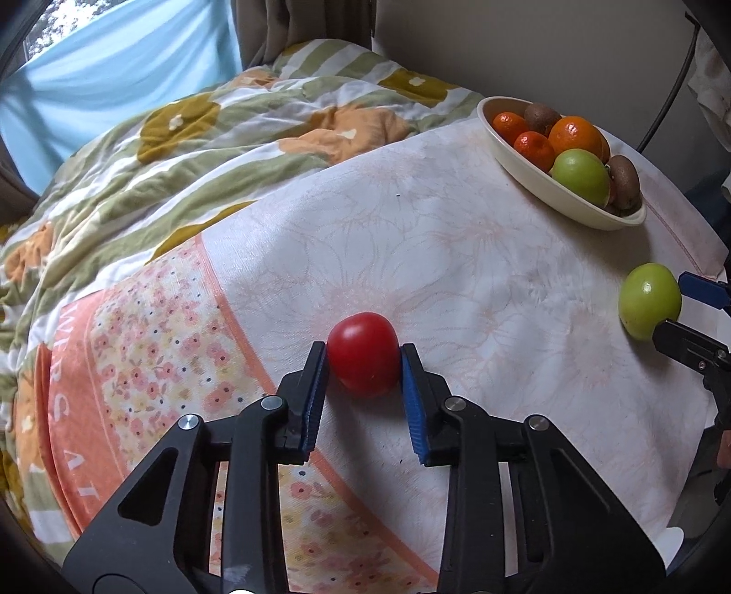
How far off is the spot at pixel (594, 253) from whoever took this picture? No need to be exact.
~17 cm

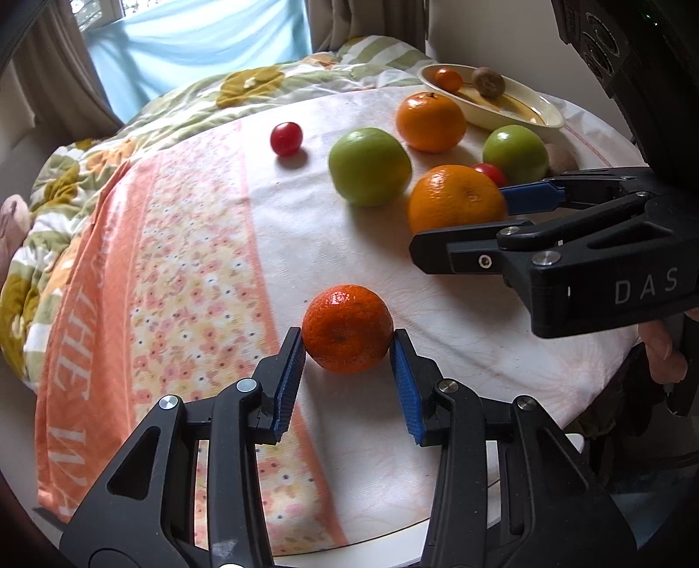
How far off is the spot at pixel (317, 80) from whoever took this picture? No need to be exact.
~67 cm

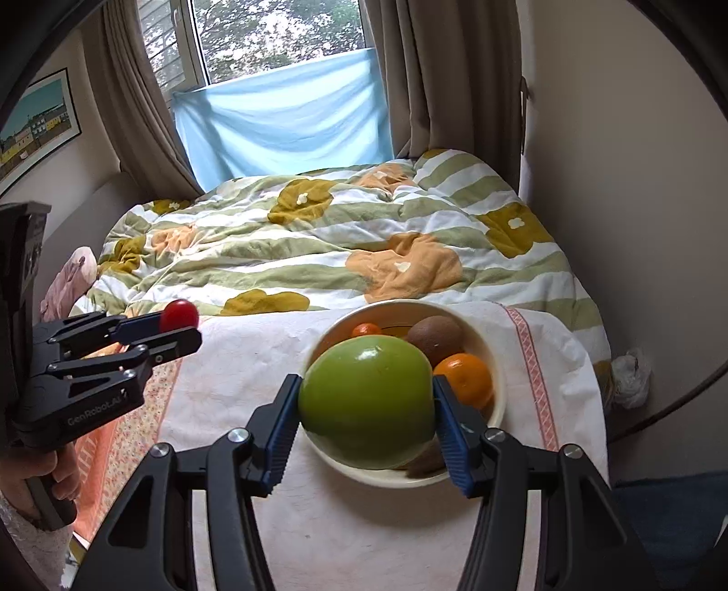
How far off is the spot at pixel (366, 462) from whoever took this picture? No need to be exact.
~9 cm

